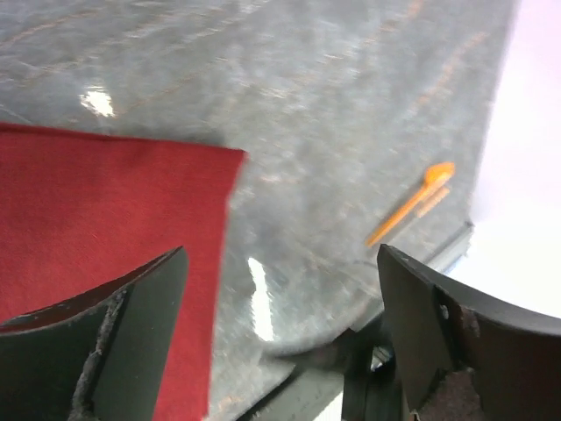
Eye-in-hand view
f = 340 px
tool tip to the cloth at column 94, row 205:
11.2 centimetres
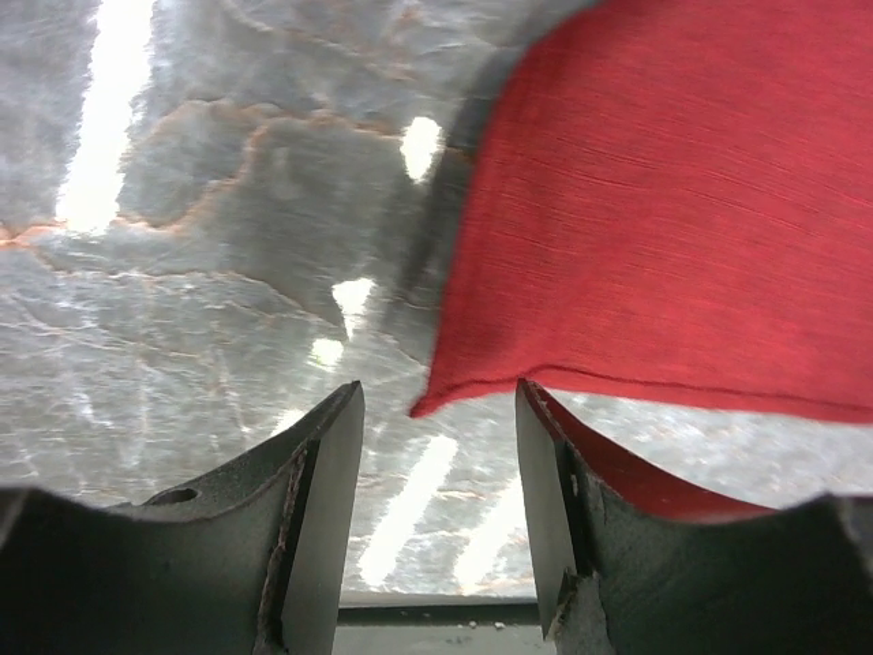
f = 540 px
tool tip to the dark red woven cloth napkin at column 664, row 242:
9.2 centimetres
